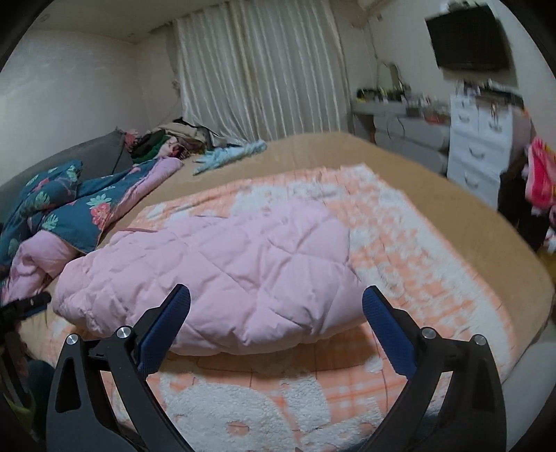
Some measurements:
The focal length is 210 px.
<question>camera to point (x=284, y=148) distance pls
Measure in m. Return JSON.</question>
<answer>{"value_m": 1.306}</answer>
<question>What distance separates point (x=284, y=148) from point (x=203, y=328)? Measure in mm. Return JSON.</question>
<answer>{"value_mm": 1274}</answer>
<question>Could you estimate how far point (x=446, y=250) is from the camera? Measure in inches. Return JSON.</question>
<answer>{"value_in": 12.1}</answer>
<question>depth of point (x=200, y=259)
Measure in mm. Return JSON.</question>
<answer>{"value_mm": 277}</answer>
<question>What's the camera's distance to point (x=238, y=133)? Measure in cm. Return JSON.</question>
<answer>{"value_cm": 263.3}</answer>
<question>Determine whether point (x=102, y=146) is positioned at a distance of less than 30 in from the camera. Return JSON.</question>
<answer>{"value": false}</answer>
